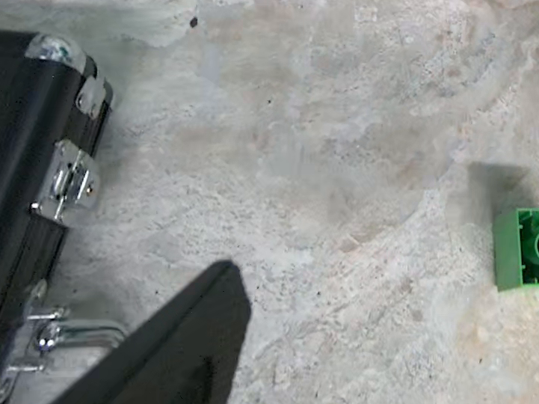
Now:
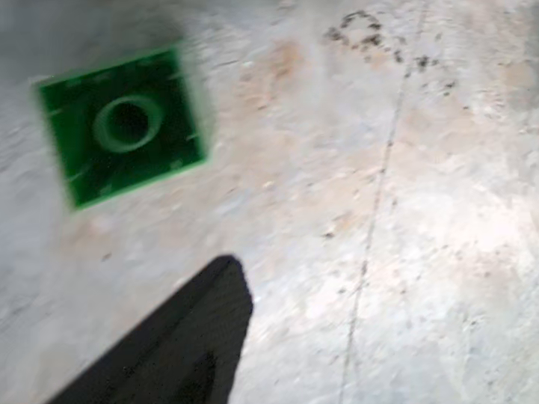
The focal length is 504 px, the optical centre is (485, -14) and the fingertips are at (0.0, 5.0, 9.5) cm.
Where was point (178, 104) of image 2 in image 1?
out of view
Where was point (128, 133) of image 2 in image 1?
out of view
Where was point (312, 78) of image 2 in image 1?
out of view
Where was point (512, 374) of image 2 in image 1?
out of view
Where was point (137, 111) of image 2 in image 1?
out of view
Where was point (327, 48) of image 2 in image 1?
out of view
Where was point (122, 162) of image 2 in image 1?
[538, 272]
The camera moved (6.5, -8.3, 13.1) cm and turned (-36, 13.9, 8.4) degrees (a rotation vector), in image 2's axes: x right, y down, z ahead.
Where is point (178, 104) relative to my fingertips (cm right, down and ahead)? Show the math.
Match in image 1: out of view, so can't triangulate
Estimated depth: about 13.9 cm
Right of the camera: about -8.5 cm
Down from the camera: about 3.0 cm
From the fingertips = (right, down, depth) - fingertips = (-8.5, 3.0, 13.9) - (0.0, 5.0, 9.5) = (-8.5, -2.0, 4.4) cm
Would the fingertips close on that exact spot? no
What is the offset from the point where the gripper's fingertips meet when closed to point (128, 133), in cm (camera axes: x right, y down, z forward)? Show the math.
Match in image 1: out of view, so can't triangulate
Estimated depth: about 13.5 cm
Right of the camera: about -9.6 cm
Down from the camera: about 3.7 cm
From the fingertips = (right, down, depth) - fingertips = (-9.6, 3.7, 13.5) - (0.0, 5.0, 9.5) = (-9.6, -1.3, 4.0) cm
Would the fingertips close on that exact spot? no
